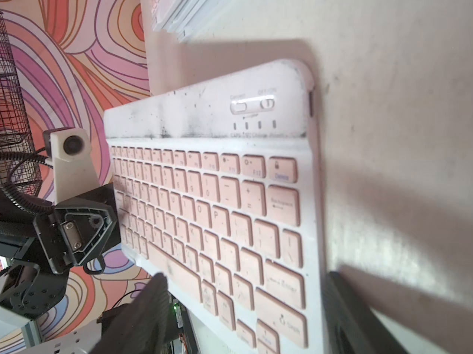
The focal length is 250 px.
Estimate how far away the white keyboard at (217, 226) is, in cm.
13.9
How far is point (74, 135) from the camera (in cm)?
29.4
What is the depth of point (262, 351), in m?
0.12
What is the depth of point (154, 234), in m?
0.22
